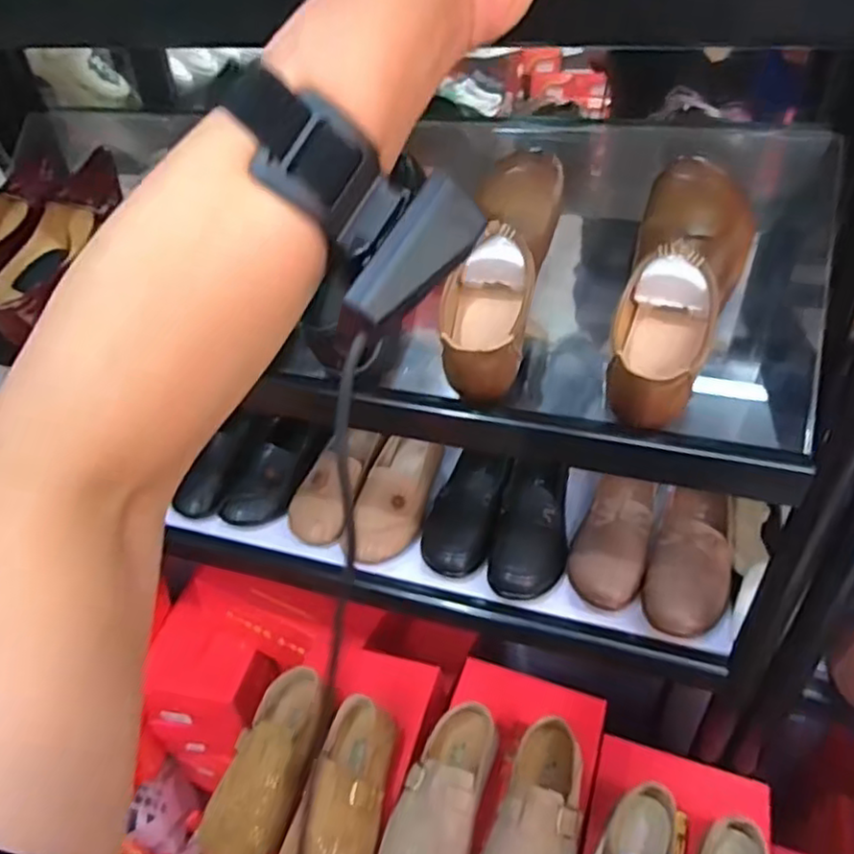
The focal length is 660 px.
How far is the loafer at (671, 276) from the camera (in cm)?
53.3
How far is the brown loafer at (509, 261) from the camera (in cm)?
58.1
